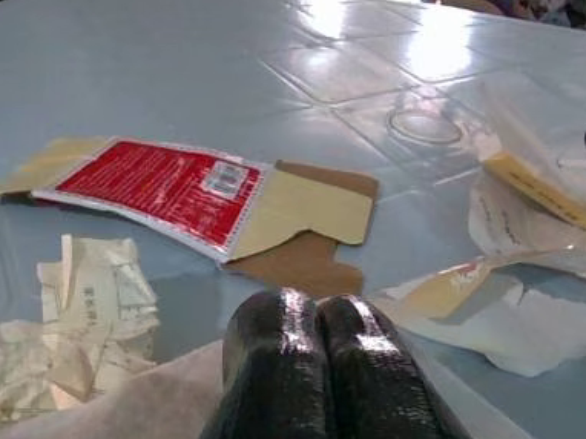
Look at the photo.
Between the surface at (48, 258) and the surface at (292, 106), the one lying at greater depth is the surface at (292, 106).
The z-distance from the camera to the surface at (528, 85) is 21 inches.
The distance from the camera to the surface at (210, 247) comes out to 10 inches.
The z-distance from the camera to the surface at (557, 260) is 12 inches.
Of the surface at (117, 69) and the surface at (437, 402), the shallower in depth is the surface at (437, 402).
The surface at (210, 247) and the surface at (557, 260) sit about 7 inches from each other.
